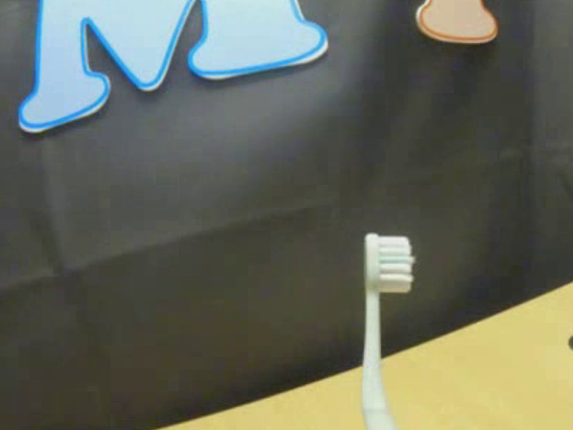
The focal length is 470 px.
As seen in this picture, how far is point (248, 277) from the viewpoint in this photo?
22.02 inches

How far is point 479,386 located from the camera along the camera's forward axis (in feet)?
1.275

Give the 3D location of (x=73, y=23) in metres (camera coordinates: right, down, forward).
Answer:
(-0.297, -0.295, 0.519)

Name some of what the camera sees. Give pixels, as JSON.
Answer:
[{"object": "white toothbrush", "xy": [376, 380]}]

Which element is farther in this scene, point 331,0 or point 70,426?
point 331,0

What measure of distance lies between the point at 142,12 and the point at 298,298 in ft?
1.574

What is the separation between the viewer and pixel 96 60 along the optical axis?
52.8 centimetres

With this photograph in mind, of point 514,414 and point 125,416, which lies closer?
point 514,414

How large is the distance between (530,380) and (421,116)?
42.3 centimetres

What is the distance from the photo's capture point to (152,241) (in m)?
0.538

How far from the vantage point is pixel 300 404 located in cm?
42.5

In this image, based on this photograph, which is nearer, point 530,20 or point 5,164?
point 5,164

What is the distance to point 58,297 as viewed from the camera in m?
0.503

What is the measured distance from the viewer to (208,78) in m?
0.557

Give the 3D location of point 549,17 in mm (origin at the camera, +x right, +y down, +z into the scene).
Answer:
(420, -409, 630)

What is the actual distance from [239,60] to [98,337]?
1.386ft

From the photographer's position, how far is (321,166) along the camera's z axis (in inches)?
23.10

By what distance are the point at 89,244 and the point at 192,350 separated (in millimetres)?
193
